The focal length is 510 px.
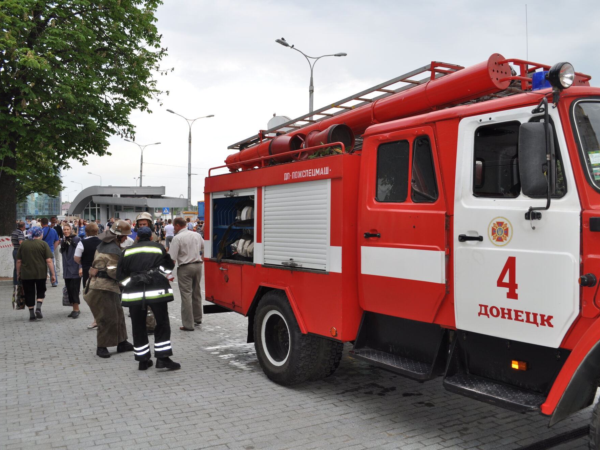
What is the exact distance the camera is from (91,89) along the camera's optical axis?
598 inches

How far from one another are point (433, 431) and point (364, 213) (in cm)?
199

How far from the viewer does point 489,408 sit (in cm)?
491

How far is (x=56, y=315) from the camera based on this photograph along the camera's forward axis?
10.1 metres

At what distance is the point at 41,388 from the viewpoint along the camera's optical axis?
18.5 ft

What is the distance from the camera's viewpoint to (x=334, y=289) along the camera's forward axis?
486 cm

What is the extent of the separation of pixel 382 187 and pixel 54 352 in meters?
5.37

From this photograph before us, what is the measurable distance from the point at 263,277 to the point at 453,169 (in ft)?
9.29

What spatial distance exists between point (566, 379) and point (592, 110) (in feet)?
5.75

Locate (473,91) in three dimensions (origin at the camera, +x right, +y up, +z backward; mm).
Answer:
(1433, 1100, -4181)

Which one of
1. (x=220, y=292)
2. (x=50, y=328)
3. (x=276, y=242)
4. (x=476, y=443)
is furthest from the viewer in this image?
(x=50, y=328)

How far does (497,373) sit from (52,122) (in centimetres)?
1462

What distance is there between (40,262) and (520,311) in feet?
28.7

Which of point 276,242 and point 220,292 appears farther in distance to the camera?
point 220,292

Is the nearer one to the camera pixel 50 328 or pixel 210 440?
pixel 210 440

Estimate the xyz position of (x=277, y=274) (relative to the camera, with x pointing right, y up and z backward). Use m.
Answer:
(-0.25, -0.56, -5.75)

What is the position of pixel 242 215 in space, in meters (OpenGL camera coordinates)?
(-0.75, 0.13, -6.73)

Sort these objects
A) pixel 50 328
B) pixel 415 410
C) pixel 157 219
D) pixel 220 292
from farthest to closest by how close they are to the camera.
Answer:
pixel 157 219 > pixel 50 328 > pixel 220 292 > pixel 415 410

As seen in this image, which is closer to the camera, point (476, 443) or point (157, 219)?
point (476, 443)

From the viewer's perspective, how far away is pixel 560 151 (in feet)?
10.8

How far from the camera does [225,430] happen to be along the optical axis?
4414mm

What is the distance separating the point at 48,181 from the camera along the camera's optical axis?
18.1m

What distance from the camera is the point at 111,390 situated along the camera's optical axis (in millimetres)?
5573
